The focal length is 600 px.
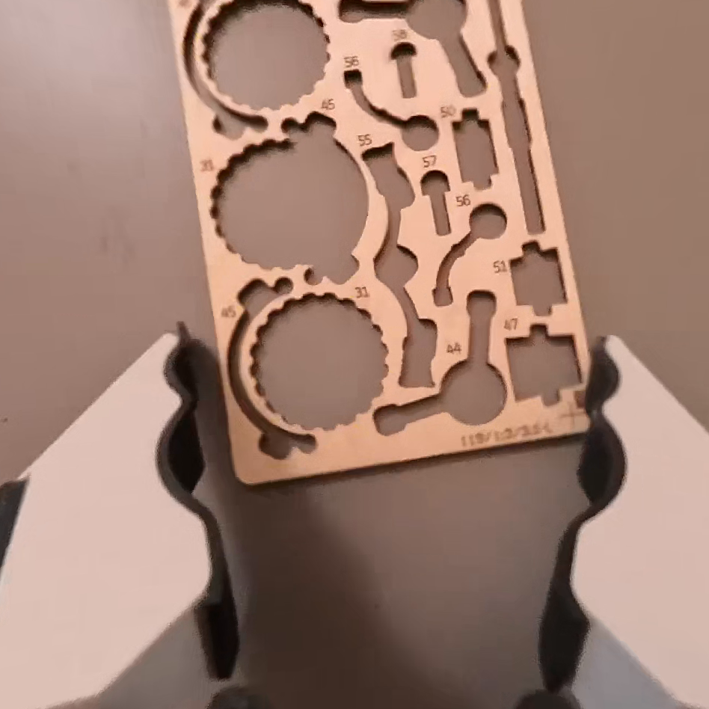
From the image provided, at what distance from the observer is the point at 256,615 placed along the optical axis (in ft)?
0.475

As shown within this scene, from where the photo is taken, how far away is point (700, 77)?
156mm

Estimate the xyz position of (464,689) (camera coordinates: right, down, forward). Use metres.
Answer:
(0.027, 0.081, 0.139)

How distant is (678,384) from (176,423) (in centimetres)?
11.9

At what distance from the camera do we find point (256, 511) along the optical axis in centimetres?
14.9

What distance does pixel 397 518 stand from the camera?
0.479 ft

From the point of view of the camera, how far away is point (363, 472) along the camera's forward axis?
14.8cm

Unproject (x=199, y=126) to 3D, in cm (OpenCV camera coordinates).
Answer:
(-3.9, -5.8, 16.2)

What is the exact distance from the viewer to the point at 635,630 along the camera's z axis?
0.209ft

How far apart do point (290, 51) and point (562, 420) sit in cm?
11.9

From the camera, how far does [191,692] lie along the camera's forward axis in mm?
71

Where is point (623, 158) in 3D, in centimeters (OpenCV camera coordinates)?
(7.0, -5.0, 15.4)

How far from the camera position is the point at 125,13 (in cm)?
16.9

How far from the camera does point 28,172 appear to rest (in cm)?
16.4
